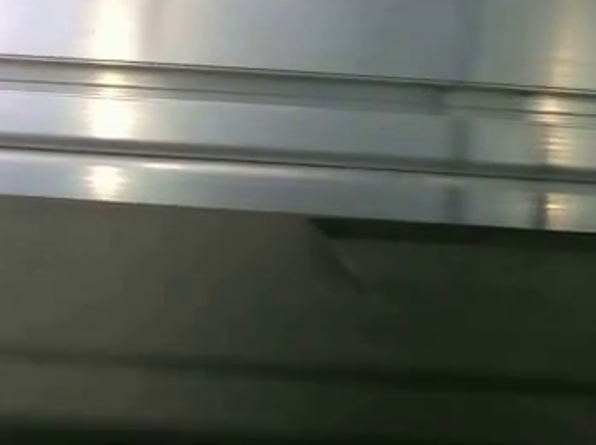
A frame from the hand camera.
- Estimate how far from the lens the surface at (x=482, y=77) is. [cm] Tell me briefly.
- Close to 20.4 cm.
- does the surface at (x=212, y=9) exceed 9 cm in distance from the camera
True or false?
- True
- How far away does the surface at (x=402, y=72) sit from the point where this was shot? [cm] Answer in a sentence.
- The depth is 20.3 cm.
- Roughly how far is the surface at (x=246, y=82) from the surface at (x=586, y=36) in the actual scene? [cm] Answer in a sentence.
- They're about 10.4 cm apart.
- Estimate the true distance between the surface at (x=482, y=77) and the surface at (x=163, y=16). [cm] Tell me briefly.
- Approximately 9.7 cm.
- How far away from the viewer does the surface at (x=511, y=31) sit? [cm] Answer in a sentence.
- Its depth is about 20.2 cm.
